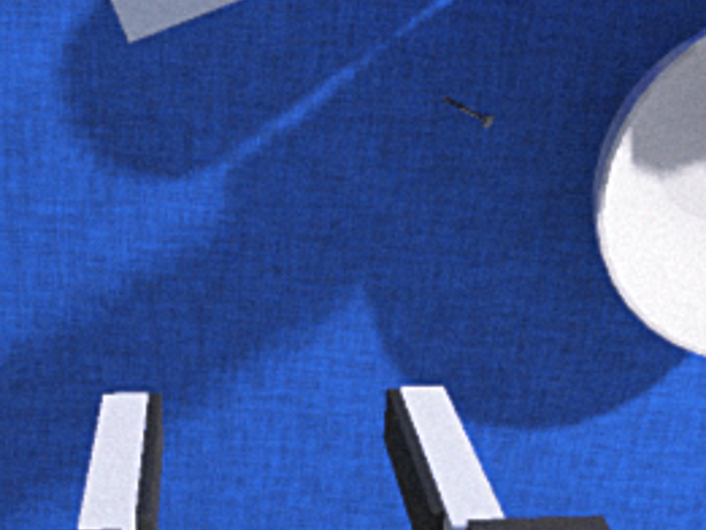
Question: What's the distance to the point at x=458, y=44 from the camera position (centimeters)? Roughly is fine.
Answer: About 42 centimeters from the camera.

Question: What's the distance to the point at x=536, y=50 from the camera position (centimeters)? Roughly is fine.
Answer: About 42 centimeters from the camera.

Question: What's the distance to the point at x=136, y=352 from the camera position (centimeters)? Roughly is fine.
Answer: About 47 centimeters from the camera.

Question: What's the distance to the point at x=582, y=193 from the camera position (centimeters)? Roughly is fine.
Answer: About 46 centimeters from the camera.

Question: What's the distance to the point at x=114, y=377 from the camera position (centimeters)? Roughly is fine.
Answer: About 47 centimeters from the camera.

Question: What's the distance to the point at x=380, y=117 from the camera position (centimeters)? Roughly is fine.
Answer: About 43 centimeters from the camera.

